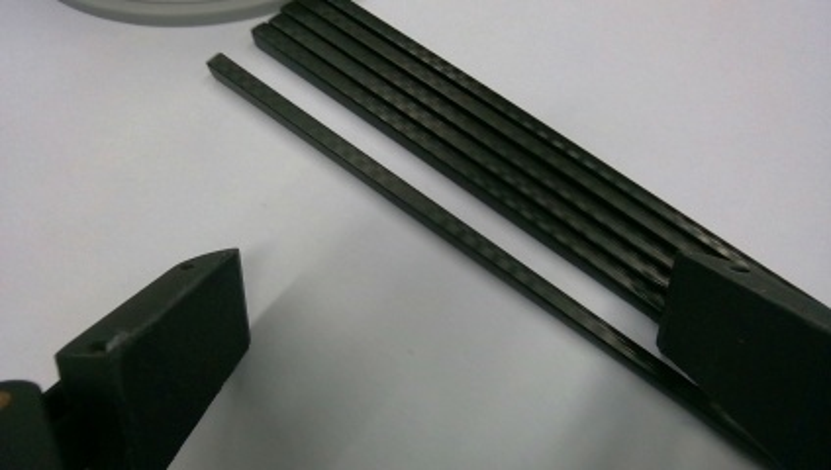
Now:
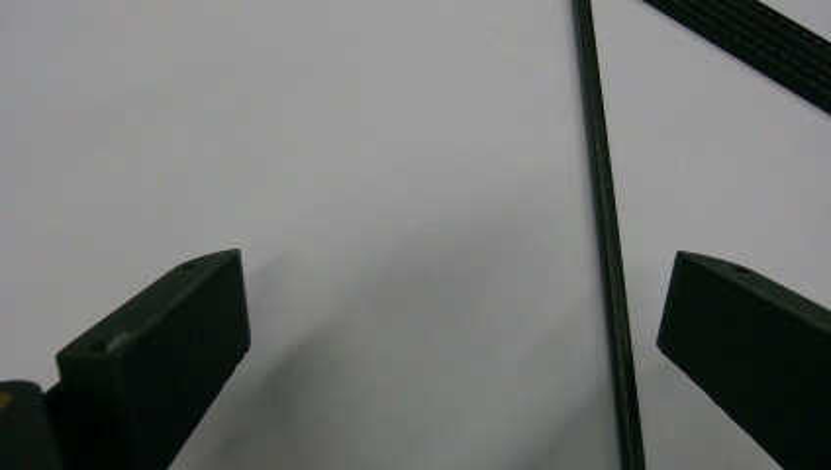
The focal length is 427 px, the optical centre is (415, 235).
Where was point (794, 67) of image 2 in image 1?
[476, 167]
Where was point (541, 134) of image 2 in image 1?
hidden
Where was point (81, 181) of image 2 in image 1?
out of view
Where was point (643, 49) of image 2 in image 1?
[285, 169]
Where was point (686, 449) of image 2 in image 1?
out of view
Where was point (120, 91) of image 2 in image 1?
out of view
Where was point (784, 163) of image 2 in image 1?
[454, 333]
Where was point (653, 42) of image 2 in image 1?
[301, 152]
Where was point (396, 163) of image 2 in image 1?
out of view
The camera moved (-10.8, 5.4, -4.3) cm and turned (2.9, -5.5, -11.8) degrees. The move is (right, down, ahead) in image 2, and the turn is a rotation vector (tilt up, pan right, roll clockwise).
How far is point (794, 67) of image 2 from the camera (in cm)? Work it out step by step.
In image 1: (476, 167)
Lens distortion: small
With the camera's turn undone = (476, 167) rotated by (-2.9, 5.5, 11.8) degrees = (528, 206)
Disparity in x = 528 - 794 = -266 px
Pixels from centre = 528 - 415 = 113 px
Depth = (focal length × move right - pixels from centre × move ahead) / disparity = (427 × (-10.8) - 113 × (-4.3)) / (-266) = (-4611.6 - (-485.9)) / (-266) = -4125.7 / (-266) = 15.5 cm
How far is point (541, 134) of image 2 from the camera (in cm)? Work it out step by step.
In image 1: hidden, so can't triangulate
Depth ≈ 14.3 cm
